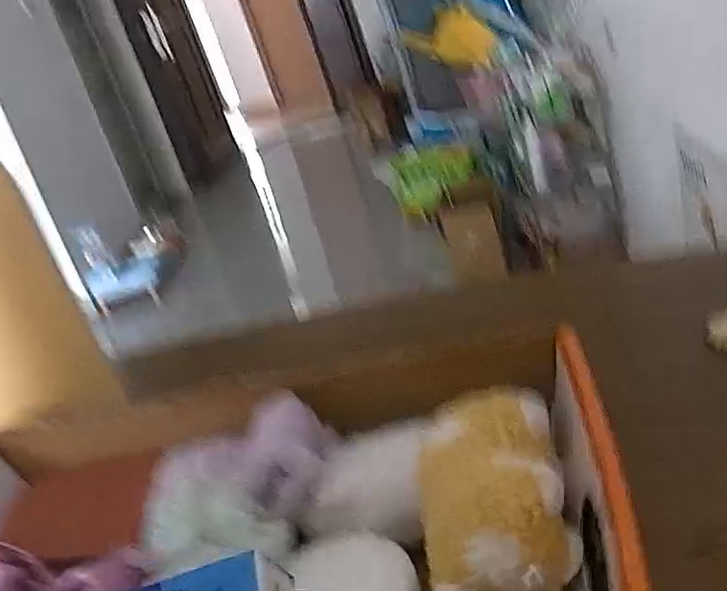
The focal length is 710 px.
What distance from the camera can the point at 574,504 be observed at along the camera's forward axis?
268mm

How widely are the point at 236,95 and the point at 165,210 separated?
1430 millimetres

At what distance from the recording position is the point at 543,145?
1.876m

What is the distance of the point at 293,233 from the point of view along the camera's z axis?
10.045 feet

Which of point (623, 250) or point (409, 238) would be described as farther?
point (409, 238)

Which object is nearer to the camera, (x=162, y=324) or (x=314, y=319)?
(x=314, y=319)

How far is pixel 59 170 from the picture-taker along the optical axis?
9.116 feet

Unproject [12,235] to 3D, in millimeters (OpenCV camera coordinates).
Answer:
(-206, -43, 392)

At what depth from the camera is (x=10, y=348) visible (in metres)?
0.385

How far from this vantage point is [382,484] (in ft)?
0.935

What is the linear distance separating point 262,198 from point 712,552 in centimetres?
350.2

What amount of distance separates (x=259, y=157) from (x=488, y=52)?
2.411 m

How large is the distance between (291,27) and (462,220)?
123.68 inches

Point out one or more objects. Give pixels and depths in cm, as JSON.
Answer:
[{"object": "white plush", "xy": [355, 577], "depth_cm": 25.6}, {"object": "yellow plush", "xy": [494, 509], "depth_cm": 23.7}]

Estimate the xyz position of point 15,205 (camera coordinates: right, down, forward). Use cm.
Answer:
(-20.8, -6.2, 40.0)

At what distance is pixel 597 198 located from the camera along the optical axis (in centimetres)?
191.6

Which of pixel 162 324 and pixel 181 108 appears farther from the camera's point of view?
pixel 181 108

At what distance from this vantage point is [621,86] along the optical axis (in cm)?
162.0
